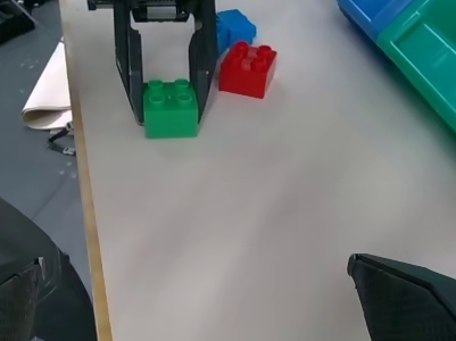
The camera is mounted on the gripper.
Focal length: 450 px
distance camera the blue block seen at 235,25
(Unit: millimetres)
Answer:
331 mm.
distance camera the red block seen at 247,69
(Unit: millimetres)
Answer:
287 mm.
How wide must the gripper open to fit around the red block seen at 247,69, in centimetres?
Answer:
3.4 cm.
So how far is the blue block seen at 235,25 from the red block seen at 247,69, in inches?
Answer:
2.6 in.
